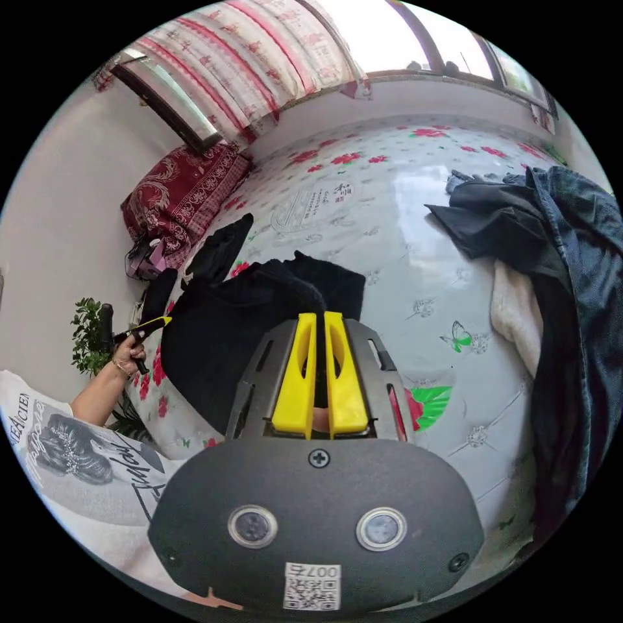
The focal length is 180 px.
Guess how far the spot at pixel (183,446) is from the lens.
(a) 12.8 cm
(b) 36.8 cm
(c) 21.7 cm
(b) 36.8 cm

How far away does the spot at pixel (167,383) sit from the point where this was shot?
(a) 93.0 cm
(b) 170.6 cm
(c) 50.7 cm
(c) 50.7 cm

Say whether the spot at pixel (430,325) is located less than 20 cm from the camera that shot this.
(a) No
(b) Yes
(a) No

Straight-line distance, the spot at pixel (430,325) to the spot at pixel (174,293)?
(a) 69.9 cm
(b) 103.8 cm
(b) 103.8 cm

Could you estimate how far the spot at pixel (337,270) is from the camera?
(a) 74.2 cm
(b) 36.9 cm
(b) 36.9 cm

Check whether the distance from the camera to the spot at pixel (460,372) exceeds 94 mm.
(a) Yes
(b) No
(a) Yes

